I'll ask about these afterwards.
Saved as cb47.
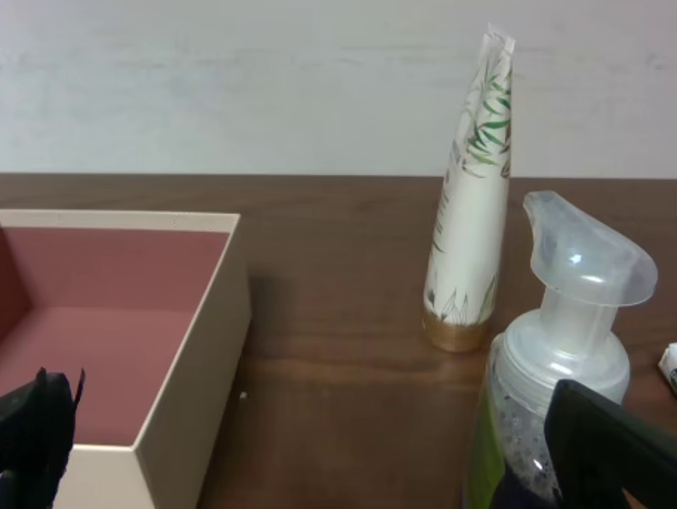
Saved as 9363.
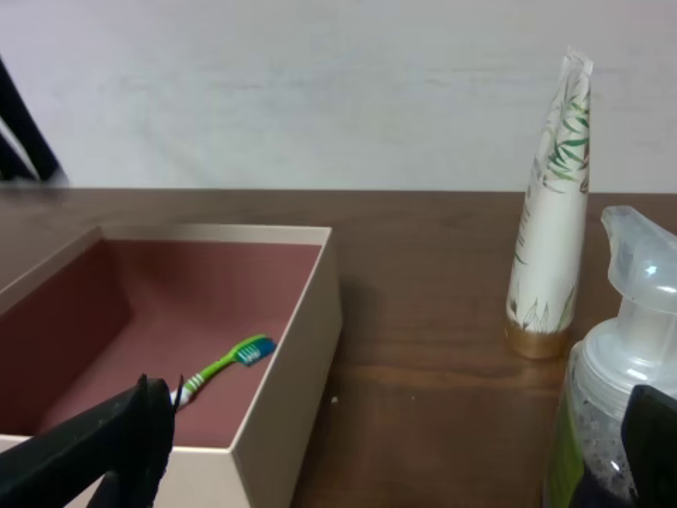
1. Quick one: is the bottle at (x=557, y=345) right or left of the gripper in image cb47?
right
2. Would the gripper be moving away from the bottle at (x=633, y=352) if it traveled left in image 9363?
yes
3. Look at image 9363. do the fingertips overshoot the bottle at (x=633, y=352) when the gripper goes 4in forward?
yes
